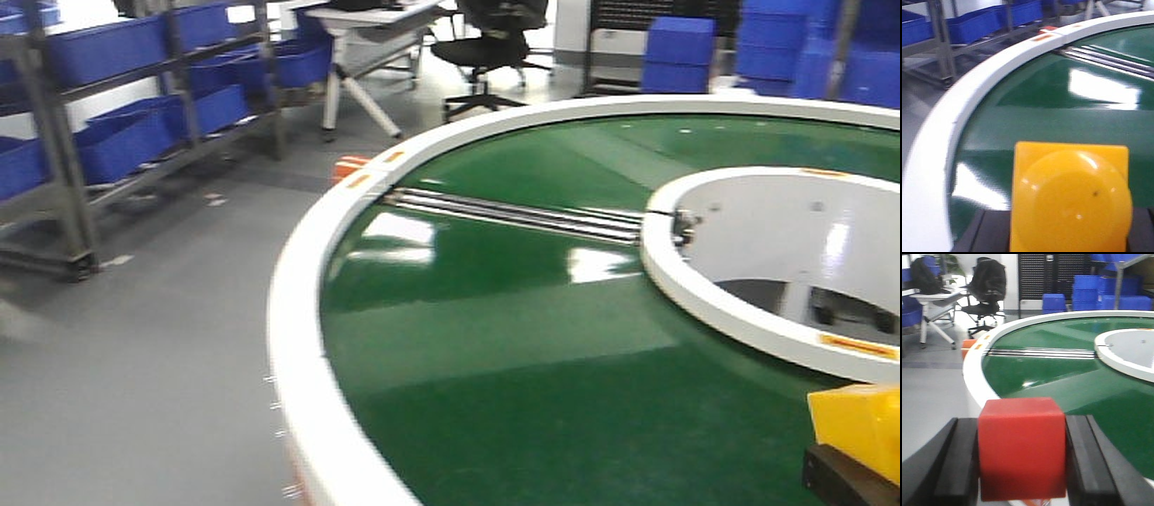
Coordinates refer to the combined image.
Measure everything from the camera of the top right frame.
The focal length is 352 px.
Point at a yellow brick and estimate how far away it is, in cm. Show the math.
Location: (1070, 223)
Opposite edges: (1010, 231), (1126, 237)
Size in pixels = sqrt((1126 - 1010)**2 + (237 - 231)**2) = 116 px
Physical size ~ 3.2 cm
Distance from the camera = focal length * physical size / size in pixels = 352 * 3.2 / 116 = 9.7 cm
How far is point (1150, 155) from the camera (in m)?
0.650
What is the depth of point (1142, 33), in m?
1.296
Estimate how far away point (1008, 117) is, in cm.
77.4
